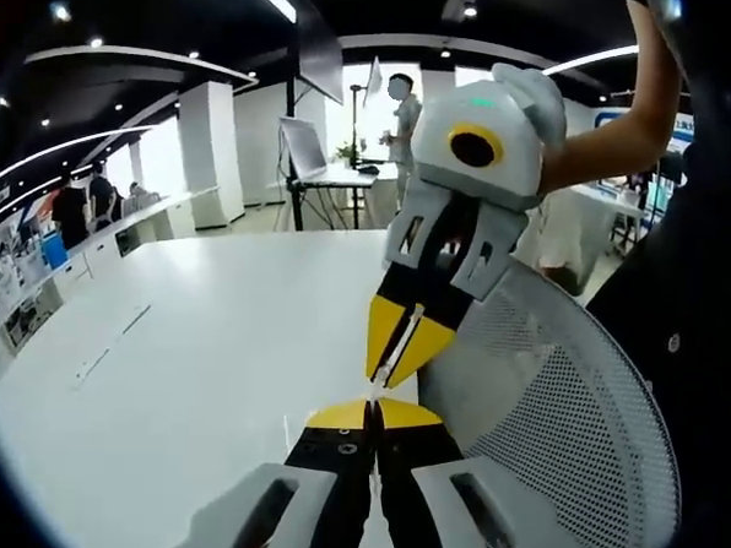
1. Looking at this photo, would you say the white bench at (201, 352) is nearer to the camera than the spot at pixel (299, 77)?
Yes.
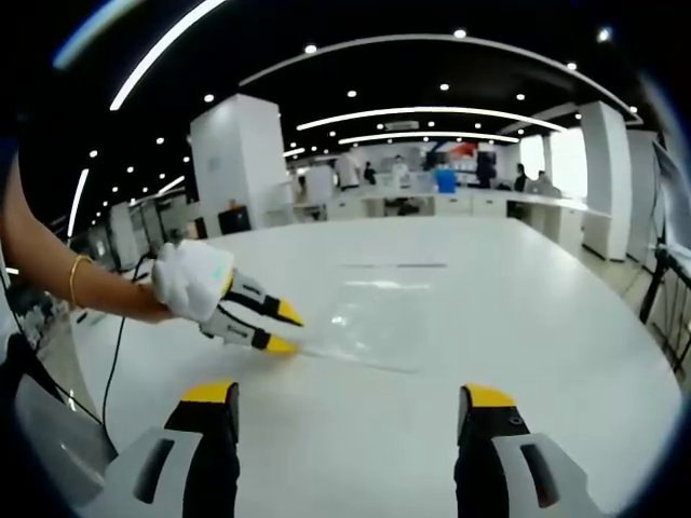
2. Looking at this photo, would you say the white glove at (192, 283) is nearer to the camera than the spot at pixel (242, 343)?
Yes.
